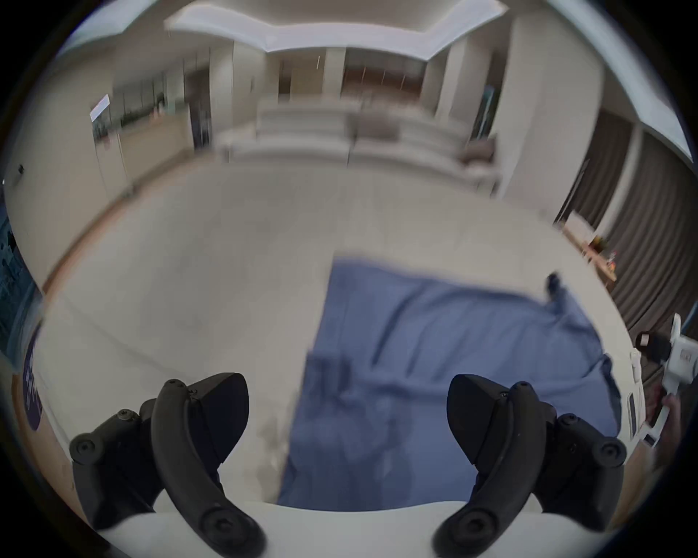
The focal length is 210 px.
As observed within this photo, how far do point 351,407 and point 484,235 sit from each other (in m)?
0.534

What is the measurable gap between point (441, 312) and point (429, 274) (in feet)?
0.256

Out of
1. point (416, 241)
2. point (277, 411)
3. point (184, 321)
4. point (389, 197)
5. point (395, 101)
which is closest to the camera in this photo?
point (277, 411)

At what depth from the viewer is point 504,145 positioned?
1237mm

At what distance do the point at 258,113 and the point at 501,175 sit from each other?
256.3cm

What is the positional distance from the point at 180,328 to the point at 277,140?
7.056ft

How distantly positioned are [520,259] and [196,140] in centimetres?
541.1

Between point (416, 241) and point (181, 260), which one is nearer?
point (181, 260)

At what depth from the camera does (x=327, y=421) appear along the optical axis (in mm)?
178

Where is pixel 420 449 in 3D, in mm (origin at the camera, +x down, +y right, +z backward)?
(179, 75, -161)

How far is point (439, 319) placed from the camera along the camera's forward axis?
0.914 feet

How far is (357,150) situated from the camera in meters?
1.526

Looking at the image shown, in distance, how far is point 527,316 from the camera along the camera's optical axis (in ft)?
0.974

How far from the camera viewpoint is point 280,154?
1513 millimetres

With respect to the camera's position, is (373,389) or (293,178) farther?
(293,178)

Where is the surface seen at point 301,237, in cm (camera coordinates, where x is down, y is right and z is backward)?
(-7.8, -8.8, -36.5)

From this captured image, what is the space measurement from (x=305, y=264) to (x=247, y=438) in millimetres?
254

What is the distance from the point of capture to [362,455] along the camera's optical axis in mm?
155

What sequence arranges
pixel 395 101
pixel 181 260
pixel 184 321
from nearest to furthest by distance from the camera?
pixel 184 321 < pixel 181 260 < pixel 395 101

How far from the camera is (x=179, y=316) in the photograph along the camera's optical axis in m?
0.227

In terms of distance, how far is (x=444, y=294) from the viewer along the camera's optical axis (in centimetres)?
31.3

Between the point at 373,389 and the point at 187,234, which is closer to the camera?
the point at 373,389

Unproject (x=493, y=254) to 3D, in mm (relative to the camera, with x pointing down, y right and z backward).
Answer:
(-62, 349, -421)
